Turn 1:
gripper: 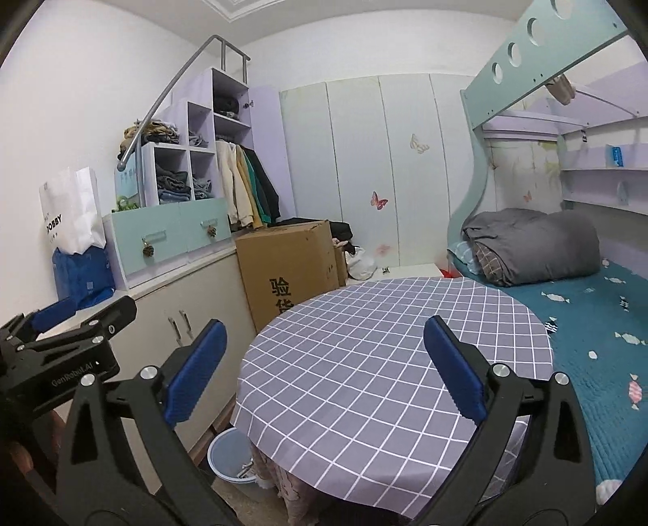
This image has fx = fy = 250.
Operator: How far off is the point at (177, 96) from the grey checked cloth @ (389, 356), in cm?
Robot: roughly 191 centimetres
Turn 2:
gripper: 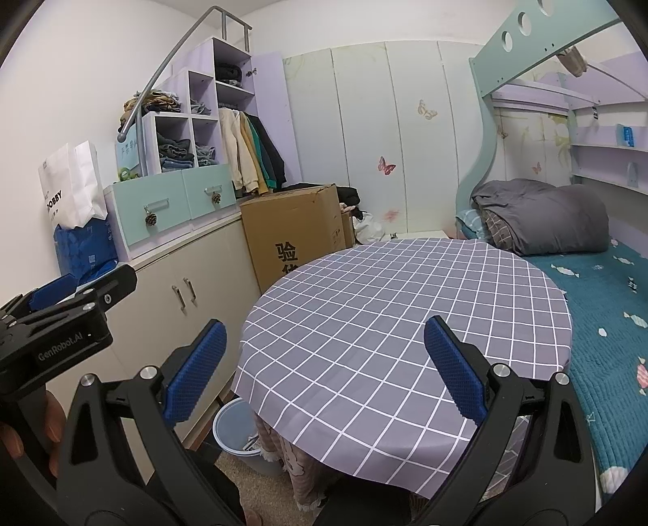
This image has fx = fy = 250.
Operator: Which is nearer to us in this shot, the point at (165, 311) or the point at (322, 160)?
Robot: the point at (165, 311)
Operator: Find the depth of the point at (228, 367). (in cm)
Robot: roughly 105 centimetres
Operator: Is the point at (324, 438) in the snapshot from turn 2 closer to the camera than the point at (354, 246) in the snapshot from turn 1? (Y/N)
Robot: Y
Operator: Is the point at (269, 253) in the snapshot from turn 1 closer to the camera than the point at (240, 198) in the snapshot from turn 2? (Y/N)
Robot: Y
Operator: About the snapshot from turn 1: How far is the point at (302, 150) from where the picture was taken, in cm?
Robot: roughly 176 centimetres
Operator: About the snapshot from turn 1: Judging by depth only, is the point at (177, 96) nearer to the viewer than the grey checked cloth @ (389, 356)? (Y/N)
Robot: N
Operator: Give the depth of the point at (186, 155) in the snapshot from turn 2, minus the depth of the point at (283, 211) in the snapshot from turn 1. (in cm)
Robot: -82 centimetres
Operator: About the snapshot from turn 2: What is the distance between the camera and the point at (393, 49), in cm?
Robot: roughly 130 centimetres
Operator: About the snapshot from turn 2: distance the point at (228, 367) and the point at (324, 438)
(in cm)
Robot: roughly 106 centimetres
